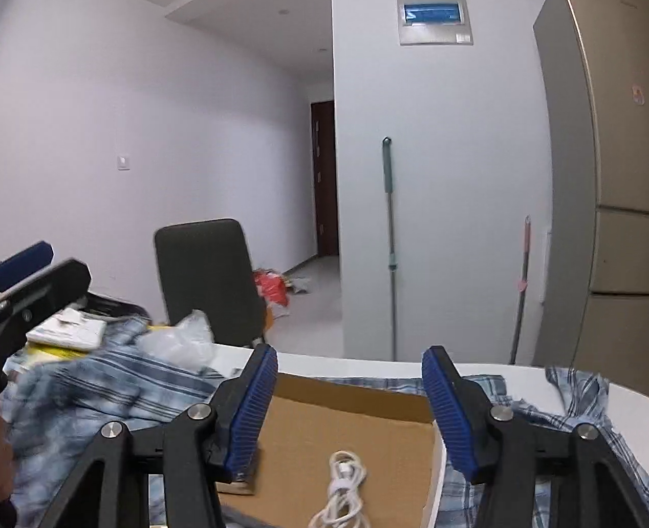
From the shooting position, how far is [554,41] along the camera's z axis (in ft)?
2.246

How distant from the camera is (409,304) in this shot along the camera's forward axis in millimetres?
1385

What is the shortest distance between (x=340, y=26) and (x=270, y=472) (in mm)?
1628

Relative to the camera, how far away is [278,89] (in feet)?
10.469

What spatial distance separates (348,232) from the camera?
1.419 m

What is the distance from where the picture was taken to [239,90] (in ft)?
8.382

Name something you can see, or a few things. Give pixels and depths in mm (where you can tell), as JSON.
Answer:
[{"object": "clear plastic bag", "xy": [184, 337]}, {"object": "shallow cardboard box", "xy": [347, 433], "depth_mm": 302}, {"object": "blue plaid shirt", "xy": [106, 387], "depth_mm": 319}, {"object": "dark chair", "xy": [209, 275], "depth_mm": 1078}, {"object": "coiled white cable", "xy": [342, 500]}]

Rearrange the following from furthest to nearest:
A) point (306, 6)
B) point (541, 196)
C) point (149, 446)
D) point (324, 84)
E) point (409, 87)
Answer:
point (324, 84) → point (306, 6) → point (409, 87) → point (541, 196) → point (149, 446)

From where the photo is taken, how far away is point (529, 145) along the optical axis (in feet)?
3.390

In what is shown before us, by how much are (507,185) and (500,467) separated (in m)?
1.326

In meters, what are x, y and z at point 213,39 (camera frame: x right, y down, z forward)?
(-0.984, -1.914, 2.076)

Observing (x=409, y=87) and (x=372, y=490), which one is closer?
(x=372, y=490)

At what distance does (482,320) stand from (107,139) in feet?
7.297

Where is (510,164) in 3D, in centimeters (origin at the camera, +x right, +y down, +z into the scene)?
(75.6, -41.5, 108.8)

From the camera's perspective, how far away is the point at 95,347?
429 millimetres

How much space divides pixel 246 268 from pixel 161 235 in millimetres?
346

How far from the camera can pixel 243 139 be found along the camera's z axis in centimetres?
272.8

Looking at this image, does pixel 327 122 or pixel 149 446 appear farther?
pixel 327 122
